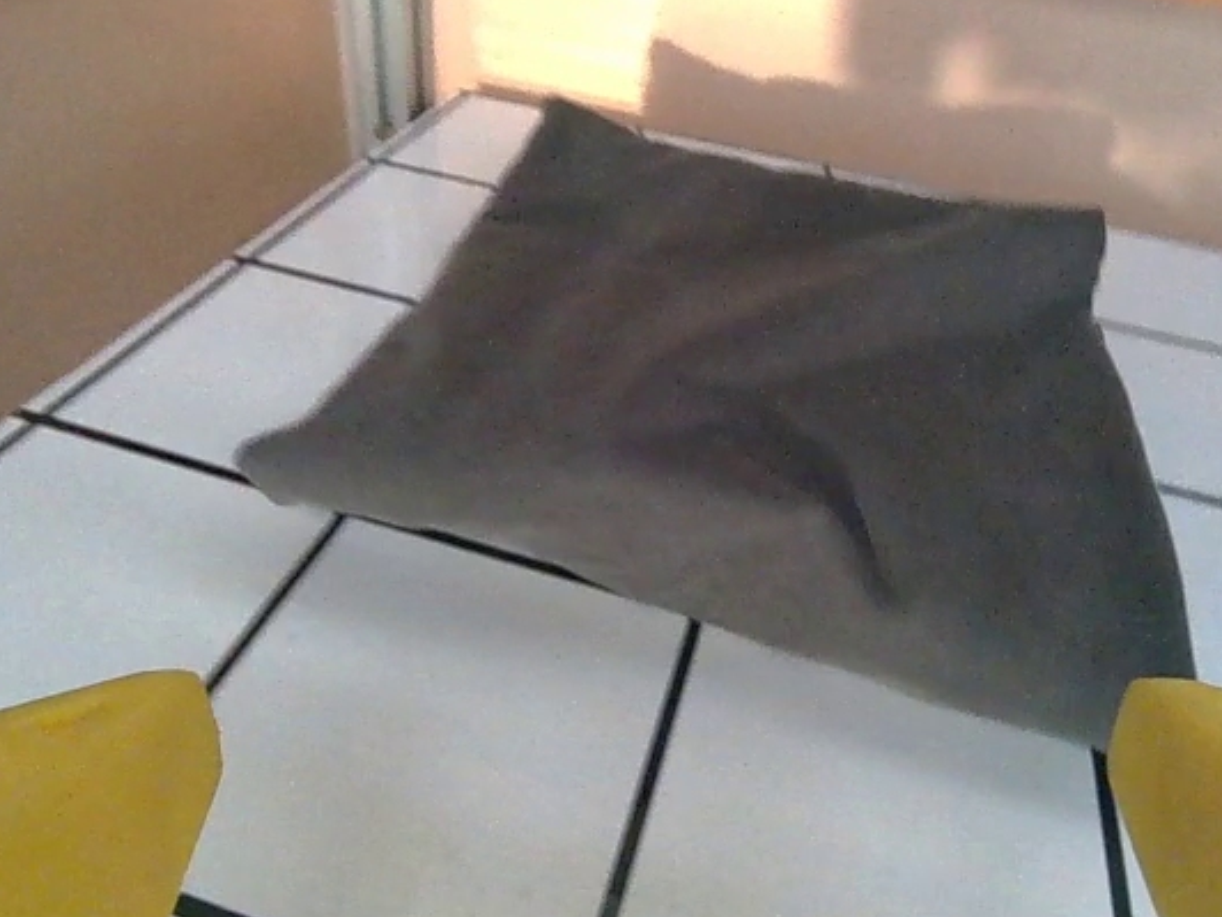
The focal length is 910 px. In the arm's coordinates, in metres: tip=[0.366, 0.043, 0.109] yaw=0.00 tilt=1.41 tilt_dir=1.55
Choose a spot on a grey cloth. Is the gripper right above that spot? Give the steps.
Grey cloth: at (800, 410)
Spot straight below the gripper: below the picture
Gap right in the picture ≈ 0.042 m
Gap up in the picture ≈ 0.129 m
Picture right, in the arm's axes = (cos(yaw), sin(yaw)) = (cos(0.00), sin(0.00)) = (1.000, 0.000)
Picture up, in the arm's axes = (-sin(yaw), cos(yaw)) = (0.000, 1.000)
Move = gap right × picture right + gap up × picture up = 0.042 × (1.000, 0.000) + 0.129 × (0.000, 1.000) = (0.042, 0.129) m
New position = tip + move = (0.366, 0.043) + (0.042, 0.129) = (0.408, 0.172) m
Distance to move = √(0.042² + 0.129²) = 0.136 m
Lined up (within 0.02 m)? 0.136 ≥ 0.02, so no
